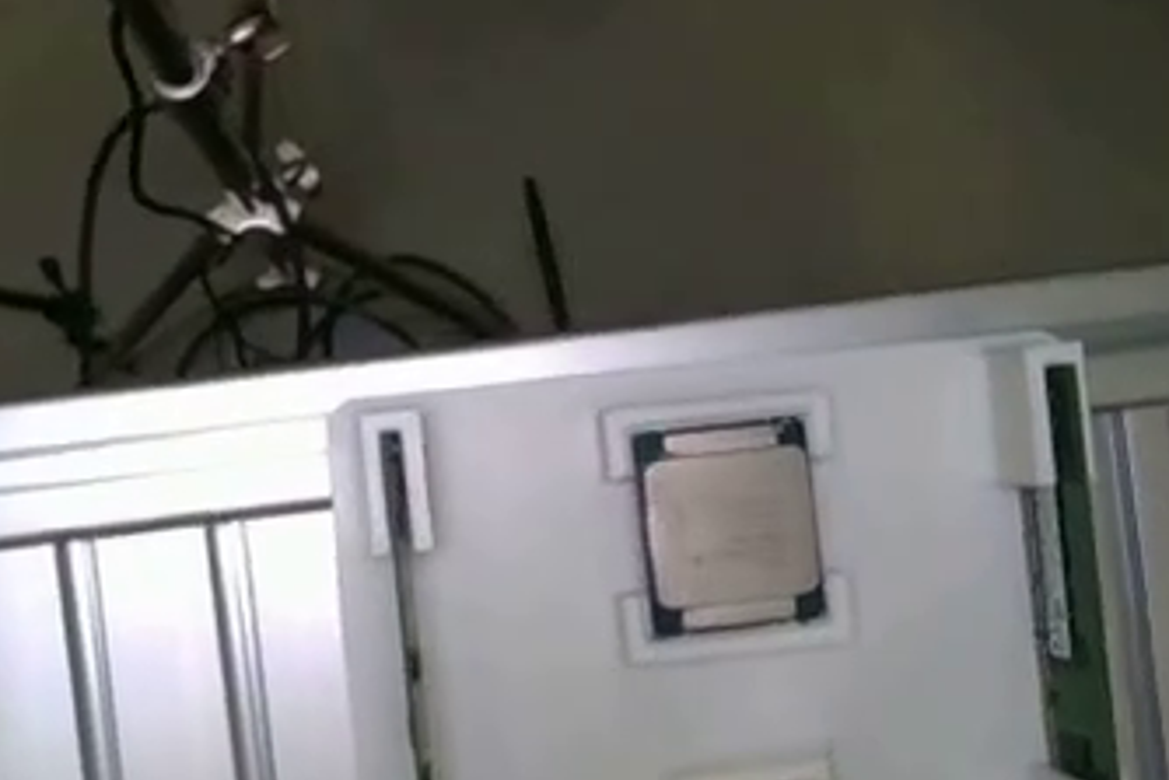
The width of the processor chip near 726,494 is 4.4 centimeters.
